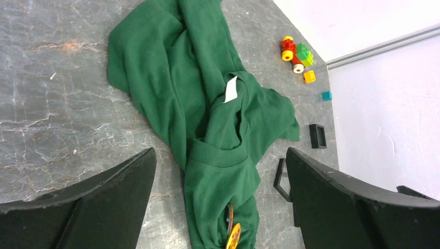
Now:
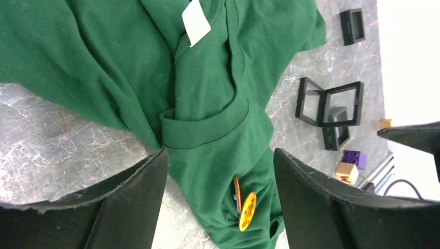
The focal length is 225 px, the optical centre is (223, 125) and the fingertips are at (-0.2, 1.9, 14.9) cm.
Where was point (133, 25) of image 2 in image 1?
[192, 83]
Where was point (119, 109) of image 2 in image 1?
[173, 124]
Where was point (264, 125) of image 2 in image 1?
[254, 174]
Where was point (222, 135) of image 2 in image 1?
[229, 165]
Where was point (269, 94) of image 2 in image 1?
[258, 159]
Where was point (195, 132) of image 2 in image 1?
[214, 155]
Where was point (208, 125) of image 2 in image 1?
[222, 155]
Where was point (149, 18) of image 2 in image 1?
[201, 83]
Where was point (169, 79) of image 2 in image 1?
[201, 121]
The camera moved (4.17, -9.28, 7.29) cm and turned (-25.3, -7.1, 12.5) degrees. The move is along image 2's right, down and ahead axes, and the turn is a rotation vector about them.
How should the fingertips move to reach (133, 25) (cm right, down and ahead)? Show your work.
In image 1: (192, 83)
Lens distortion: small
Corrected for the turn = (192, 83) rotated by (25.3, 7.1, -12.5) degrees = (195, -29)
Disparity in x = 195 - 133 = 62 px
Pixels from centre = 195 - 223 = -28 px
Depth = (focal length × move right - pixels from centre × move ahead) / disparity = (225 × 4.17 - (-28) × 7.29) / 62 = (938.25 - (-204.12)) / 62 = 1142.37 / 62 = 18.4 cm
Right of the camera ≈ -7.5 cm
Down from the camera ≈ -8.3 cm
Offset = (right, down, depth) - fingertips = (-7.5, -8.3, 18.4) - (-0.2, 1.9, 14.9) = (-7.3, -10.2, 3.5) cm
Would closing now pinch that exact spot? no
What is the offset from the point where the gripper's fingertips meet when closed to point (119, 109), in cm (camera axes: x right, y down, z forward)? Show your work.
In image 1: (173, 124)
Lens distortion: small
Corrected for the turn = (173, 124) rotated by (25.3, 7.1, -12.5) degrees = (188, 29)
Disparity in y = 29 - 109 = -80 px
Pixels from centre = 29 - 125 = -96 px
Depth = (focal length × move down - pixels from centre × move ahead) / disparity = (225 × (-9.28) - (-96) × 7.29) / (-80) = (-2088 - (-699.84)) / (-80) = -1388.16 / (-80) = 17.4 cm
Right of the camera = (x - centre x) × depth / focal length = (119 - 223) × 17.4 / 225 = -8.0 cm
Down from the camera = (y - centre y) × depth / focal length = (109 - 125) × 17.4 / 225 = -1.2 cm
Offset = (right, down, depth) - fingertips = (-8.0, -1.2, 17.4) - (-0.2, 1.9, 14.9) = (-7.8, -3.1, 2.5) cm
Would closing now pinch that exact spot? no
